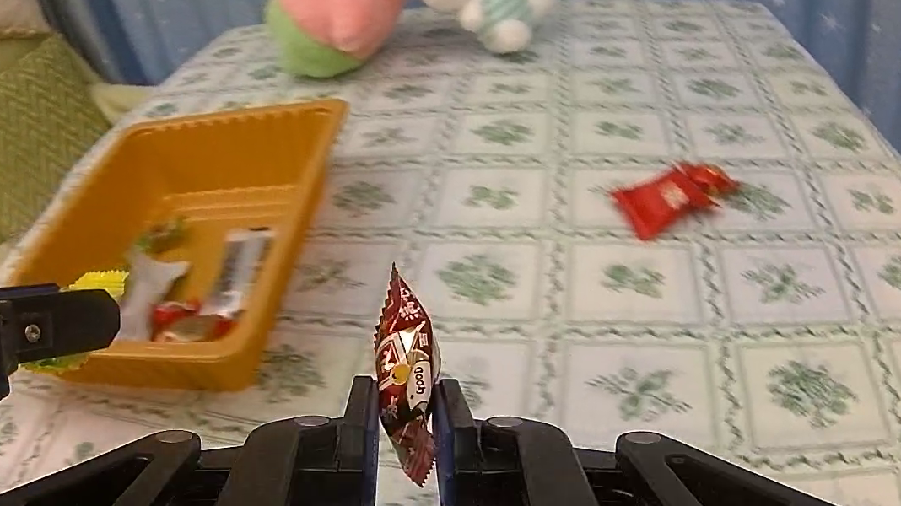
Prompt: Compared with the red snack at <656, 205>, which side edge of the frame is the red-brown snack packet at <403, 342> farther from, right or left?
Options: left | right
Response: right

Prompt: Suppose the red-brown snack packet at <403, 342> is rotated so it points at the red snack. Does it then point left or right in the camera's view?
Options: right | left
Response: right

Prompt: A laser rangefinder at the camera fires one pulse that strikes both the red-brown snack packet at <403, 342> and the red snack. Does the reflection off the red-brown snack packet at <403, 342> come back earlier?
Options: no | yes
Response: yes

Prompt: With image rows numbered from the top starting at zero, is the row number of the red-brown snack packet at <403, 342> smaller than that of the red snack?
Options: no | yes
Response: no

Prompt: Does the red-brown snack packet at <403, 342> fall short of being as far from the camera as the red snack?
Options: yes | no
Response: yes

